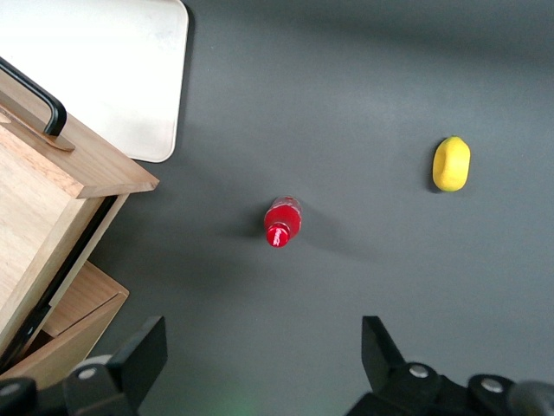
### Say the depth of the spot at pixel column 58, row 232. Reply in plain English.
It's roughly 324 millimeters from the lens.

### Which is further into the scene, the spot at pixel column 52, row 179 or the drawer @ column 43, row 198? Reply in plain English. Don't guess: give None if it isn't shown.
The drawer @ column 43, row 198 is deeper.

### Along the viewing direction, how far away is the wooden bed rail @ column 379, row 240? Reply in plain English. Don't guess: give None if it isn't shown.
None

